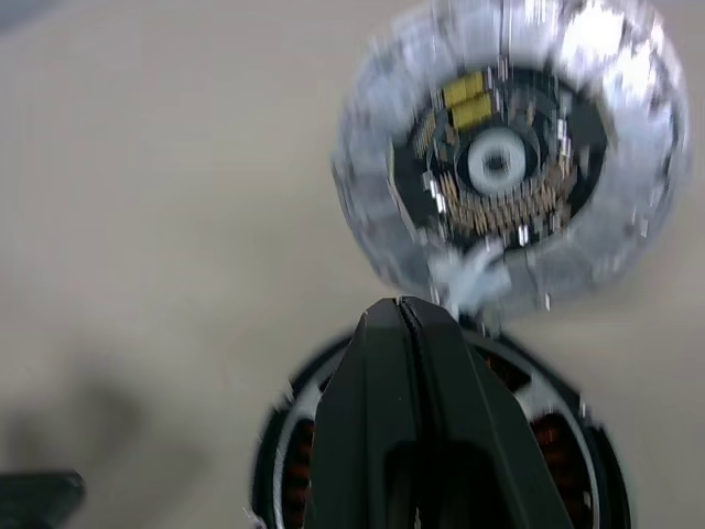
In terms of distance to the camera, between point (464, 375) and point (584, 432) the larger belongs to point (584, 432).
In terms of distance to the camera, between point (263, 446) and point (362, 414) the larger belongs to point (263, 446).
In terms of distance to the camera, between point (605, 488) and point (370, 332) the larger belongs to point (605, 488).
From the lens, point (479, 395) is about 6.2 cm away.
